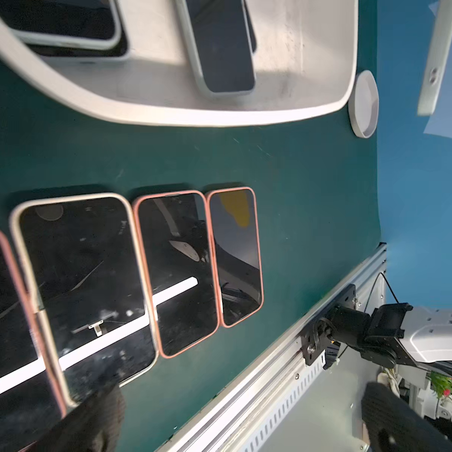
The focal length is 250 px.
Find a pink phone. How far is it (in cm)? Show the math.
Location: (232, 203)
Edge pixels: (230, 188), (242, 320)
Size in the image = √((242 − 230)² + (320 − 188)²) = 133 px
Actual size ≈ 15.3 cm
Distance from the camera = focal length × actual size / size in the image = 250 × 15.3 / 133 = 28.8 cm
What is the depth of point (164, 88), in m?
0.223
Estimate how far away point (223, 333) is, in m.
0.307
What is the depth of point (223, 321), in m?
0.298
